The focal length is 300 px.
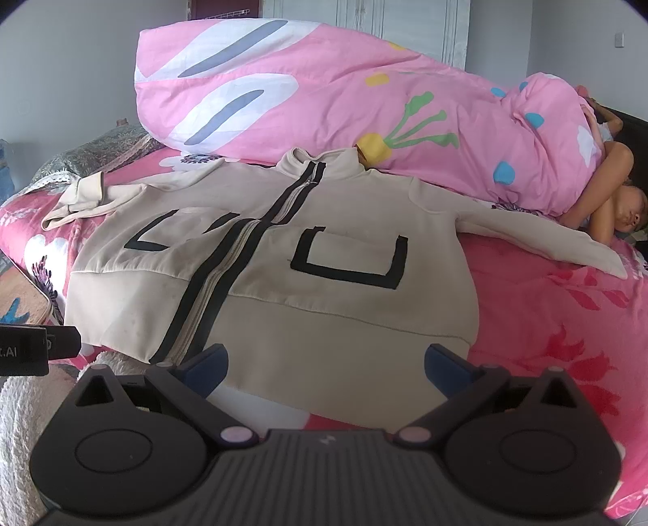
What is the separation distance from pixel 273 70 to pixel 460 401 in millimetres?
711

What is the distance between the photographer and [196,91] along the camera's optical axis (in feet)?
1.918

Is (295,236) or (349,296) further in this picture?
(295,236)

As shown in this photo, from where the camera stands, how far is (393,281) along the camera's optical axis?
280 millimetres

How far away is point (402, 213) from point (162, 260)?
1.025 feet

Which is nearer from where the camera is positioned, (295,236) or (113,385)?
(113,385)

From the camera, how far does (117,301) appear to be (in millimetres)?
255

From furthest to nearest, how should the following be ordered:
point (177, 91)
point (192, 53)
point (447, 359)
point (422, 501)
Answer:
point (177, 91)
point (192, 53)
point (447, 359)
point (422, 501)

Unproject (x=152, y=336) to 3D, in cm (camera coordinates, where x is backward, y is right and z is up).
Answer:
(-22.7, -15.0, -5.2)

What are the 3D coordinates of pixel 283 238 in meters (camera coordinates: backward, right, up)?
(-0.323, -0.045, 0.041)

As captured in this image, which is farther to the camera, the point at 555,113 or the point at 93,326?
the point at 555,113

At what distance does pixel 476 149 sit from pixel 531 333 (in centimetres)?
36.3

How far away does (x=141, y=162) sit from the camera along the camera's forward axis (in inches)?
26.85

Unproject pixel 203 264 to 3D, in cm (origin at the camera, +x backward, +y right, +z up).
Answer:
(-27.4, -11.7, 1.2)

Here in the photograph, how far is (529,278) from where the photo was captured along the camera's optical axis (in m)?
0.308

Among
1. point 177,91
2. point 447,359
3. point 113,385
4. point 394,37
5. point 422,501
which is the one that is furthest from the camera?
point 394,37

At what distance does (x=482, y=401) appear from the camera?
0.215ft

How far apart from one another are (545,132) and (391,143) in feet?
1.074

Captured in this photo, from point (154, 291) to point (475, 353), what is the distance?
289mm

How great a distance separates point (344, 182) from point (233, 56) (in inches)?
16.08

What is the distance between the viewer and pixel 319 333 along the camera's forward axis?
236 millimetres

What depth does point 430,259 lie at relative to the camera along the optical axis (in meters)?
0.314

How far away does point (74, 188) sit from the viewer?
41.9 centimetres
